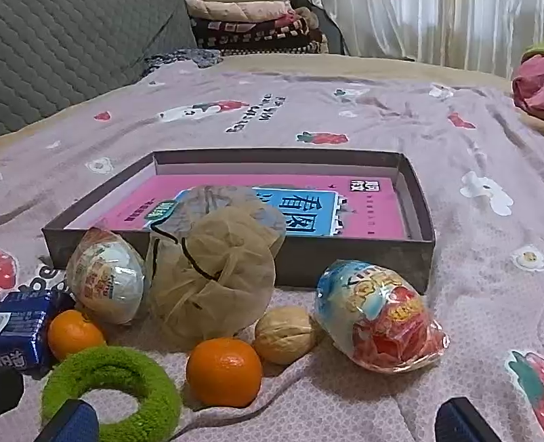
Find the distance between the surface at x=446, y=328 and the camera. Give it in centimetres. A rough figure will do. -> The camera is 23 centimetres from the surface at x=446, y=328.
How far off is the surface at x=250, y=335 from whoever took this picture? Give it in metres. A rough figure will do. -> Roughly 0.24 metres.
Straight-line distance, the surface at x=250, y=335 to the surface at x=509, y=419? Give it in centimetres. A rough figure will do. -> ~15 centimetres
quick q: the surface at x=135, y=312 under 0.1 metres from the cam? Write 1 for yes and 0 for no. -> 0
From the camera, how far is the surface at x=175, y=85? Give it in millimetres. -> It's roughly 1019 millimetres from the lens.
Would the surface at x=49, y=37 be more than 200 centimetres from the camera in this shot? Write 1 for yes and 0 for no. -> 0
